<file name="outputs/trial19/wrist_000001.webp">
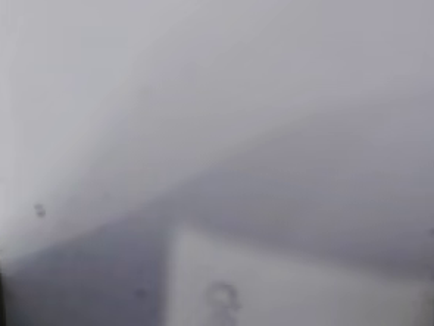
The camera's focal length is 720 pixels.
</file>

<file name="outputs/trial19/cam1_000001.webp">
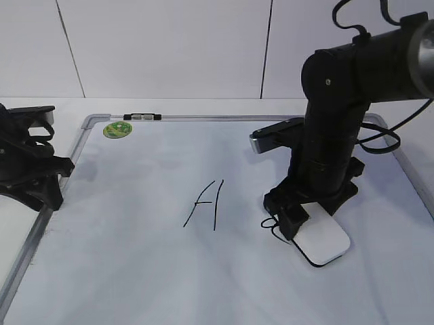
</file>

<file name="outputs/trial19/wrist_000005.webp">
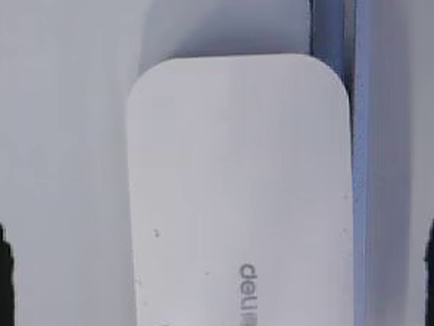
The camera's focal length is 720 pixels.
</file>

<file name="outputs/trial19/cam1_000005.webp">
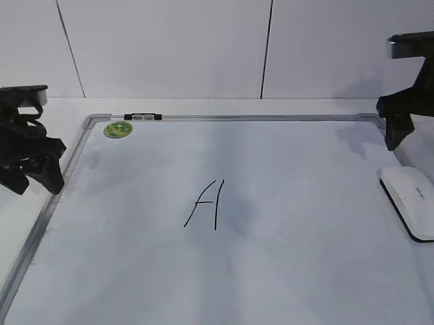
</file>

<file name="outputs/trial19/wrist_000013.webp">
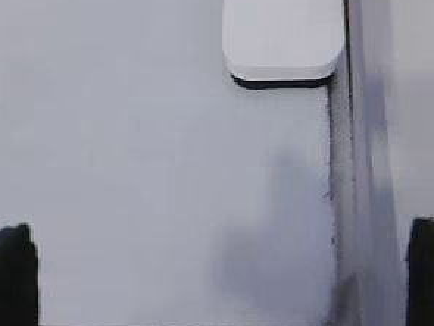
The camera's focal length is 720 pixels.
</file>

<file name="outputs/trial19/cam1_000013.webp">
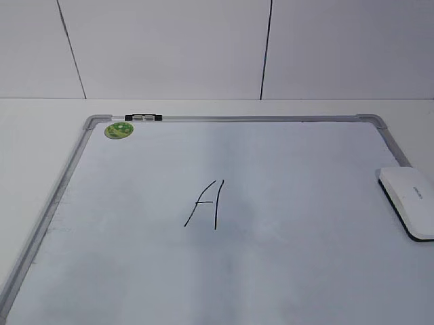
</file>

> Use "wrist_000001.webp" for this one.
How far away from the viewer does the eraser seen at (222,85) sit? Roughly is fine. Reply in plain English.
Close to 4 inches.
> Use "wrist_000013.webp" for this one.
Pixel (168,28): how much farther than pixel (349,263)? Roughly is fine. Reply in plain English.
The gap is 3 inches.
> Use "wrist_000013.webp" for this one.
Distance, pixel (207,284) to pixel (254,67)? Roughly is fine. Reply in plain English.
It's about 4 inches.
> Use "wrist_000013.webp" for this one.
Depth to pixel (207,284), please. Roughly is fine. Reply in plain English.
Its depth is about 13 inches.
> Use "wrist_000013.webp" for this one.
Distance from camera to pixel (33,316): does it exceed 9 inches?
no
